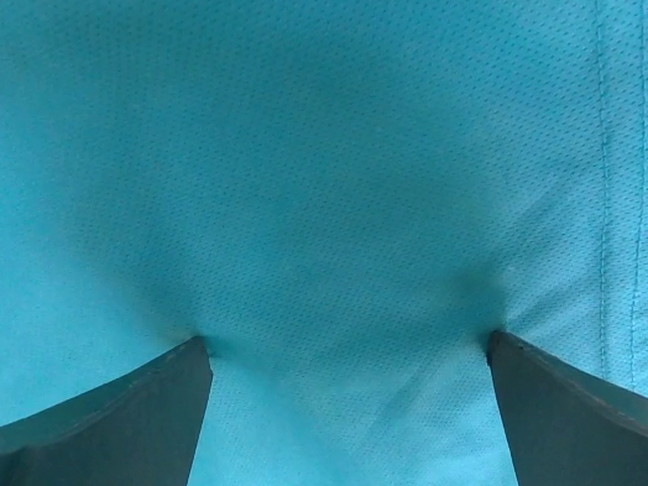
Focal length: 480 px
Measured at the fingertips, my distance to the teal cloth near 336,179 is 2 inches.
